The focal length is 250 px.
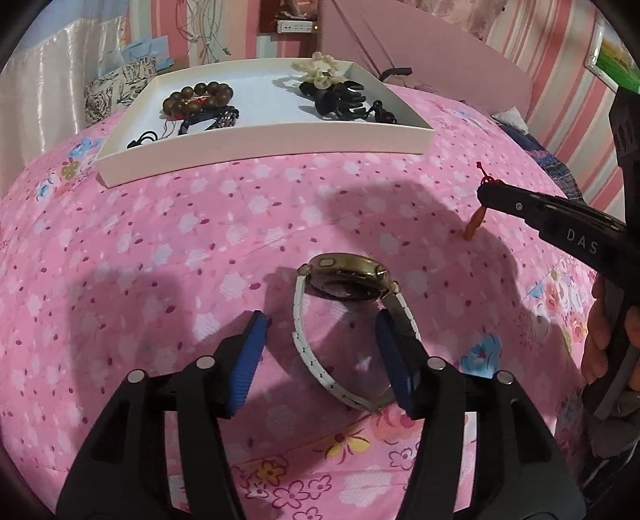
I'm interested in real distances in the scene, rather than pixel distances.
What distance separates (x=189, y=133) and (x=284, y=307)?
0.212m

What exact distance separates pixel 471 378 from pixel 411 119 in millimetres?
271

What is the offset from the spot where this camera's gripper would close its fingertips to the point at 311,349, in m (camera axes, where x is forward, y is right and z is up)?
(-0.011, -0.004, -0.013)

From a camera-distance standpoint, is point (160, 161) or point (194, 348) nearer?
point (194, 348)

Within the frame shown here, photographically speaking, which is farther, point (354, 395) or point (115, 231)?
point (115, 231)

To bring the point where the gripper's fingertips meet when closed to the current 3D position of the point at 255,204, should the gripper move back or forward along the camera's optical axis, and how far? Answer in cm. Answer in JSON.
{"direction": "forward", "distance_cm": 3.8}

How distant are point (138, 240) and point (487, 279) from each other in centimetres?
26.0

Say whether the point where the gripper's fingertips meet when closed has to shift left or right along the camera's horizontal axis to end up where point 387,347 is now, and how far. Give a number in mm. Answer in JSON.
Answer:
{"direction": "right", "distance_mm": 29}

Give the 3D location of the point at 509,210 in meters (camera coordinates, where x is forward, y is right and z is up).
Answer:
(0.136, 0.135, 0.032)

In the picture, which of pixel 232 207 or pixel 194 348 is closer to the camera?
pixel 194 348

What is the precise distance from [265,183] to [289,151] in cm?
4.3

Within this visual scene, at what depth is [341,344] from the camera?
124 mm

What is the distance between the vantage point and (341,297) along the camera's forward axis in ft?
0.438

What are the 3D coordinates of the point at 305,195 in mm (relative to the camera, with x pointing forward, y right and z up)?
(179, -10, 44)

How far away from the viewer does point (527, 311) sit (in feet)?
0.485

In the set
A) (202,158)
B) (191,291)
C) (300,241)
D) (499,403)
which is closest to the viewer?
(499,403)

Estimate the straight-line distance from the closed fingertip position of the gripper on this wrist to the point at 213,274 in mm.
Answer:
66

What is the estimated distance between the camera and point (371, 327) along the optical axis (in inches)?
5.16

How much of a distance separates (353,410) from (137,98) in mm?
382

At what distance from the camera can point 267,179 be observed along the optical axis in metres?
0.184

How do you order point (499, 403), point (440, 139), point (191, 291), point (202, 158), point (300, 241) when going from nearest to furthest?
point (499, 403), point (191, 291), point (300, 241), point (202, 158), point (440, 139)

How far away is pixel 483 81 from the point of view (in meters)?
1.041

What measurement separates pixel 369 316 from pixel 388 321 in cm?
3.1

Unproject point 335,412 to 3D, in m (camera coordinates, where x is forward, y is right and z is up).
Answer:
(0.103, 0.008, -0.077)

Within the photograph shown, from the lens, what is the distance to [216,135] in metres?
0.166

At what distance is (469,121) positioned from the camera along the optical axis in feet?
1.104

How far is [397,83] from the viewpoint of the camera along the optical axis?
35.27 inches
